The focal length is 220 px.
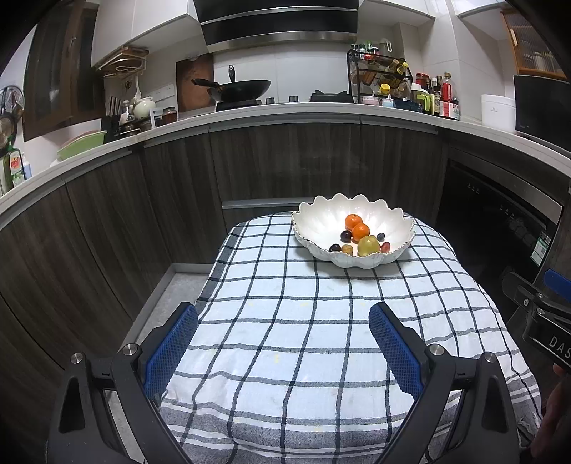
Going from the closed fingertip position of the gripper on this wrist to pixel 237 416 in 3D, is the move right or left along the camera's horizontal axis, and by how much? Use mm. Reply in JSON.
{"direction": "left", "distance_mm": 53}

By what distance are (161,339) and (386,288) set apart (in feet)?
1.255

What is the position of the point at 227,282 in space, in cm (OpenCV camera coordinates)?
(-10.6, 7.5, 40.7)

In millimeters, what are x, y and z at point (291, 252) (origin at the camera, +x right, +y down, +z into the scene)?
(19, 20, 484)

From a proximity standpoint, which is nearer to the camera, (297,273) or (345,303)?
(345,303)

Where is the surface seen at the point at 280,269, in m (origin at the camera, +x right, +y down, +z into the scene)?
(-0.005, 0.053, 0.435)

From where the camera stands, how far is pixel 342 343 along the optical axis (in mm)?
282

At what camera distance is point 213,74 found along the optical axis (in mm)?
1011

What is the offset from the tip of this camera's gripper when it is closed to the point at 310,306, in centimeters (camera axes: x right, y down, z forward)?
(4.5, 6.9, 22.2)

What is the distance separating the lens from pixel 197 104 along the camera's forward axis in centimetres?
110.7

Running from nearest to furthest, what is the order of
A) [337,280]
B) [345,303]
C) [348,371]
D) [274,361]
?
[348,371] → [274,361] → [345,303] → [337,280]

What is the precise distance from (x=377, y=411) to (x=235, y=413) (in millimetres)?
169

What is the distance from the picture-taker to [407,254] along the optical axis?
44.3 cm

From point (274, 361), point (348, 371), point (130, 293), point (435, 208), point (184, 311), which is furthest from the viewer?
point (435, 208)

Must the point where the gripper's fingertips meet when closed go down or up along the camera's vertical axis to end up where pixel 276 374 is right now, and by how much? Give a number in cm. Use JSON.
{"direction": "down", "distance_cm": 13.5}

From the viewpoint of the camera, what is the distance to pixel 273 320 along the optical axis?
329 mm

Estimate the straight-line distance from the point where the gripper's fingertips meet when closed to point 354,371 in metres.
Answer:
0.195

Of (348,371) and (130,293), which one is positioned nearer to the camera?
(348,371)

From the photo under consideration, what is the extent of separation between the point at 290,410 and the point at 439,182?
3.242ft

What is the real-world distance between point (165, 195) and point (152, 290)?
46.5 centimetres

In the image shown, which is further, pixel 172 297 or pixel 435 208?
pixel 172 297

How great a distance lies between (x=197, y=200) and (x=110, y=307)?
0.595 meters

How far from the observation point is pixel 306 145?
76.1 centimetres

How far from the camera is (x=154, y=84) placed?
1.009 meters

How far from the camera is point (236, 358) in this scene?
0.885ft

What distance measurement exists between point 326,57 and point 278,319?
54.77 inches

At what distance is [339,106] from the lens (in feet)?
2.119
